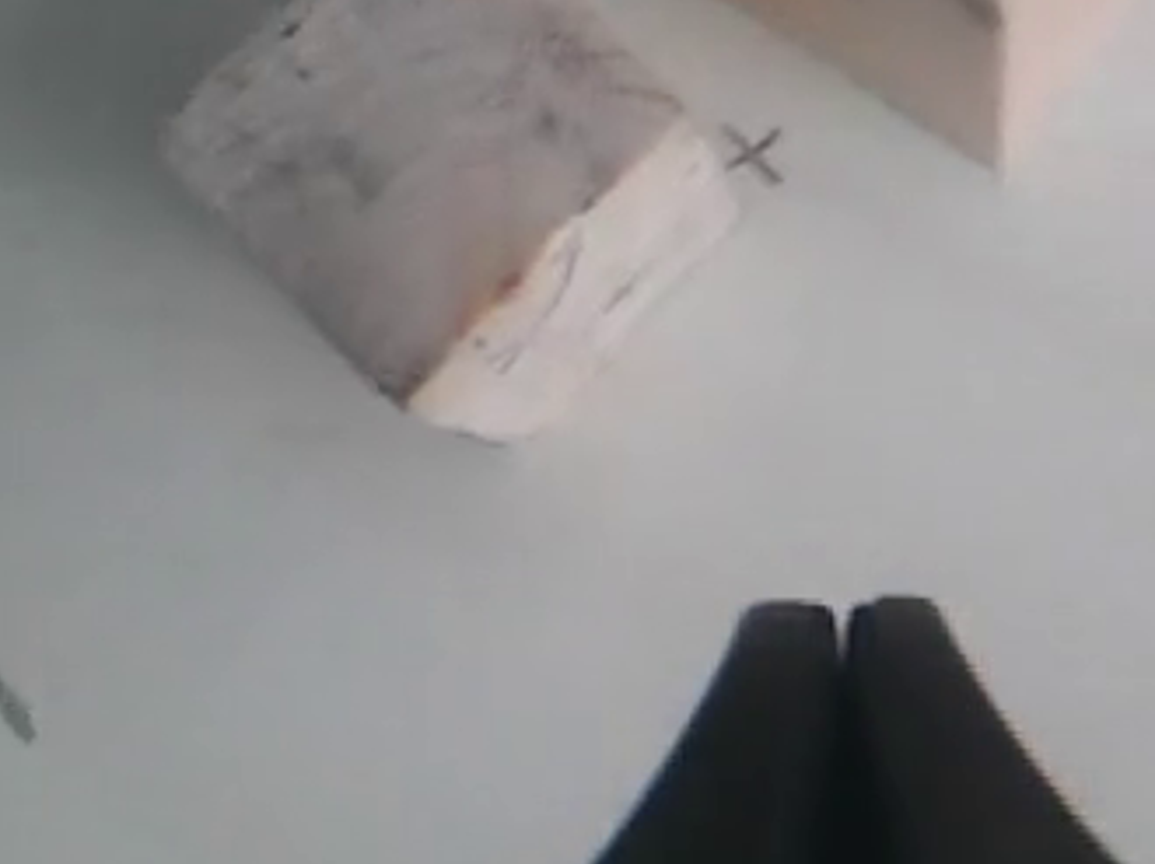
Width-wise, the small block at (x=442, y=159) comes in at 2.0 inches.
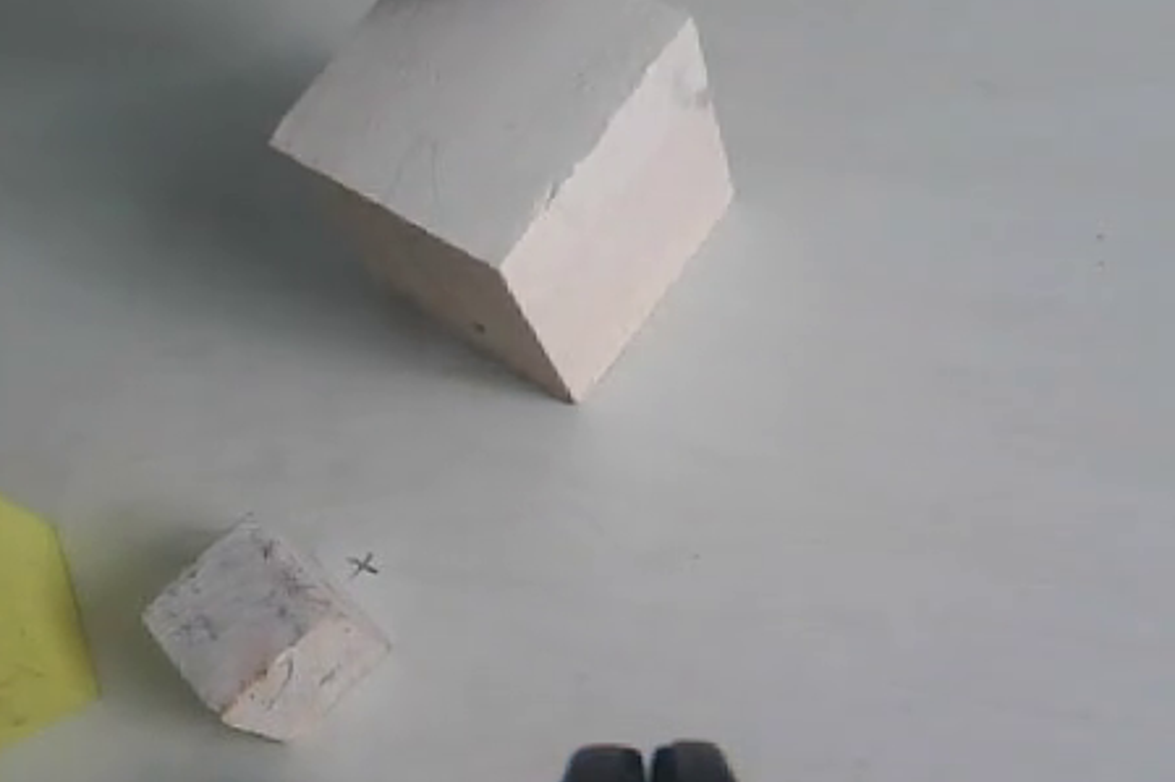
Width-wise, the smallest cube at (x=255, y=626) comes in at 2.1 inches.
